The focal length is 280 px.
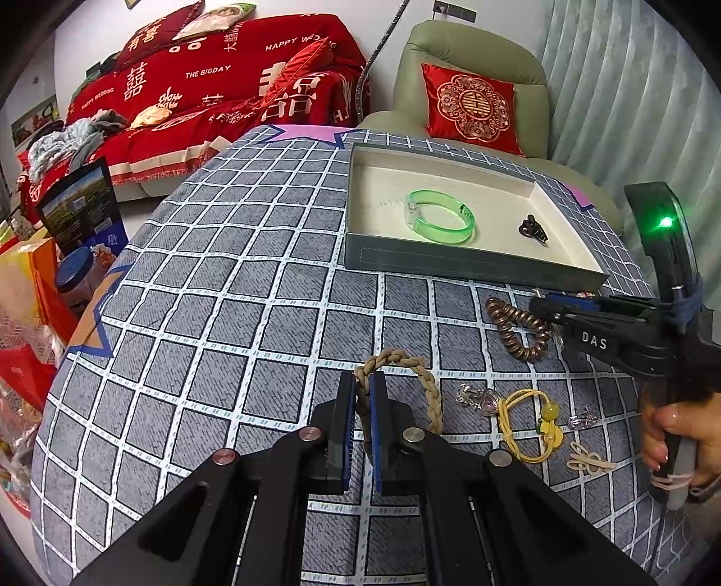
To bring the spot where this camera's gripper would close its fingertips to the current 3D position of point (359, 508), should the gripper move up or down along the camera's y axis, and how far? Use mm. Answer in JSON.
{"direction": "down", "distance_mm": 70}

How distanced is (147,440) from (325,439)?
0.452 feet

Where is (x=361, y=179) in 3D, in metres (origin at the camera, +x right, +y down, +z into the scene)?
(-0.003, -0.159, 0.317)

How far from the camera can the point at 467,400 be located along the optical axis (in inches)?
6.24

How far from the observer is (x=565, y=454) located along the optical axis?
13.9 cm

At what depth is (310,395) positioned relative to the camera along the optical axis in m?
0.16

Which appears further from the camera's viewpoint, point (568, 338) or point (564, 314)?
point (564, 314)

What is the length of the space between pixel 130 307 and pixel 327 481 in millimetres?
220

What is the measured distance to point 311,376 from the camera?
0.537 feet

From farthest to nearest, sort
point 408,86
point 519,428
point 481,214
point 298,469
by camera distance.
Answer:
point 408,86, point 481,214, point 519,428, point 298,469

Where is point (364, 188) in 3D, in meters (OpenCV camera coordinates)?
(0.000, -0.139, 0.302)

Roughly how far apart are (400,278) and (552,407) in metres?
0.15

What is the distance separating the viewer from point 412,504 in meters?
0.12

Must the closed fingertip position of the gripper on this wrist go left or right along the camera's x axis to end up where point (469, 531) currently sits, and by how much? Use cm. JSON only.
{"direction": "right", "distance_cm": 2.2}

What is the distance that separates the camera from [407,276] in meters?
0.22

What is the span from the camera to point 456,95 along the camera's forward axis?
79.5 centimetres

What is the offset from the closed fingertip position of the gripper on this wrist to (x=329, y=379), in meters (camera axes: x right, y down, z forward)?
(-0.021, 0.008, 0.034)

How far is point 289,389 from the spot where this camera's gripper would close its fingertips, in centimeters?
5.4

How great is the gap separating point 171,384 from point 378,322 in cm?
14.9

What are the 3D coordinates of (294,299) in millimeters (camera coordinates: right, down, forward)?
(-50, -6, 196)

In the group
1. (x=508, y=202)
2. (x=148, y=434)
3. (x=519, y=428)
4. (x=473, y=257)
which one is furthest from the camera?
(x=508, y=202)

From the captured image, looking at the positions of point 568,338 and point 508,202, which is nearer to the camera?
point 568,338

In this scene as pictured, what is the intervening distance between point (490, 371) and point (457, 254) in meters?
0.09

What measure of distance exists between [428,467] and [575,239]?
1.178 feet

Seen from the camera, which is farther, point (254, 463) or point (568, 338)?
point (568, 338)

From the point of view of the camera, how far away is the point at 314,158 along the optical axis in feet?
1.17

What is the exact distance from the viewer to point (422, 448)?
0.226ft
